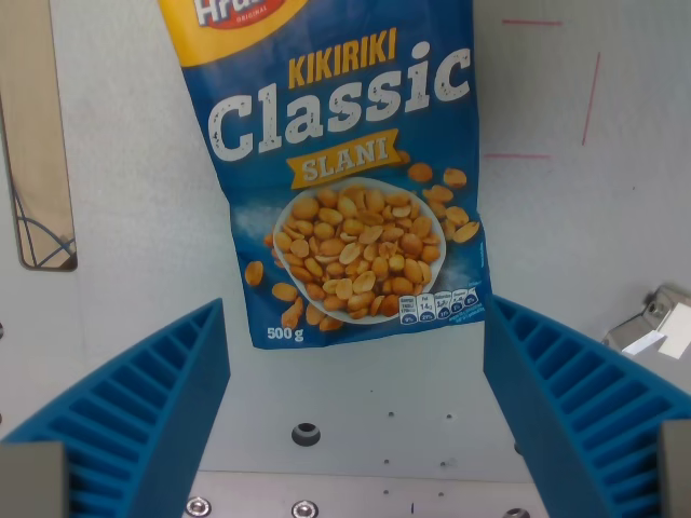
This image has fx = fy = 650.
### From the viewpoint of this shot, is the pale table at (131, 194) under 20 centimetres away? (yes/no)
No

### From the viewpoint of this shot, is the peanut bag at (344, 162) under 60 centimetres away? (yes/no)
Yes

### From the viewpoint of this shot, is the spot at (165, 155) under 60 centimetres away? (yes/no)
Yes

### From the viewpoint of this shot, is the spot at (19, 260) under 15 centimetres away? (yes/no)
No

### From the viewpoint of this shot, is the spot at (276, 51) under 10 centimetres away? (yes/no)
No

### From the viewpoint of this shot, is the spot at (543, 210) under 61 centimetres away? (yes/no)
Yes

